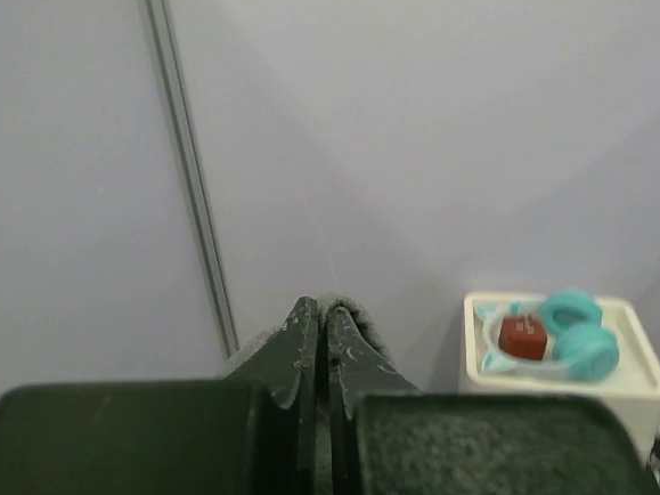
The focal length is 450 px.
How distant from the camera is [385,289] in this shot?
0.832 metres

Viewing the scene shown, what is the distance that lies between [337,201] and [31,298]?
0.468 metres

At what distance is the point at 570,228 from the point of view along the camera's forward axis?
744mm

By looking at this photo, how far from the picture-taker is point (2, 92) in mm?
401

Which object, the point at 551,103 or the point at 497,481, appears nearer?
the point at 497,481

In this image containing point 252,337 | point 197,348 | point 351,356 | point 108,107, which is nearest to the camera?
point 351,356

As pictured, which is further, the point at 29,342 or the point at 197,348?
the point at 197,348

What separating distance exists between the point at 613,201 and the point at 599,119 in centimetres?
14.2

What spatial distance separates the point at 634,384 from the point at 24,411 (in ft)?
2.484

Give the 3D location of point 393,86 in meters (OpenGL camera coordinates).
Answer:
(0.096, 0.243, -0.668)

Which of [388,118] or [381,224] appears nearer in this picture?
[388,118]

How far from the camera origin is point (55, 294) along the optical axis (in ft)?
1.491

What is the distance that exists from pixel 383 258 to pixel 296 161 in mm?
231

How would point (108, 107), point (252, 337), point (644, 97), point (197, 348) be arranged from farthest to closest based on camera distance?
point (252, 337) → point (197, 348) → point (644, 97) → point (108, 107)

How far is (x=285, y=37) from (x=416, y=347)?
61.1cm

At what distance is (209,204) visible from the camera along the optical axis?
784mm

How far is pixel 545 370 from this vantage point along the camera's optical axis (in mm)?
624

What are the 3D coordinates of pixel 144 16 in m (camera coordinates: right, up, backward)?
(-0.263, 0.326, -0.624)

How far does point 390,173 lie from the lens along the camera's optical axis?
730 mm

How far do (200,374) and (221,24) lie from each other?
0.572 meters

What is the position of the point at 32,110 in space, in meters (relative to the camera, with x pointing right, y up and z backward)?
(-0.292, 0.135, -0.433)

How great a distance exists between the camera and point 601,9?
60.0 centimetres

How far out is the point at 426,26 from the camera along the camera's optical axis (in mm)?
628
